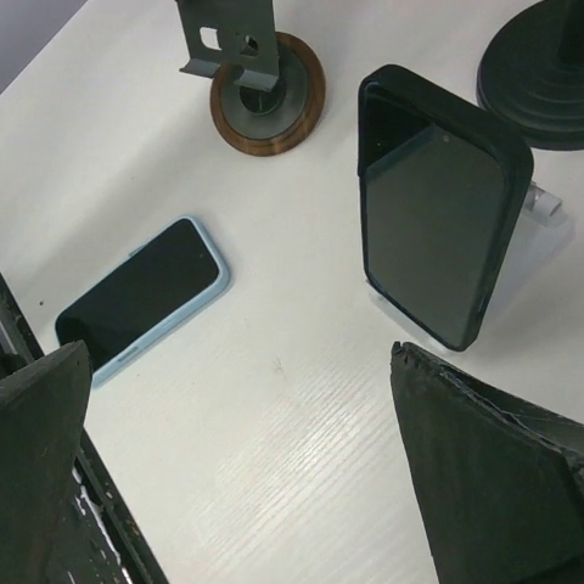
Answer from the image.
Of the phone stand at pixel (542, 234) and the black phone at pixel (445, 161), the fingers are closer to the black phone.
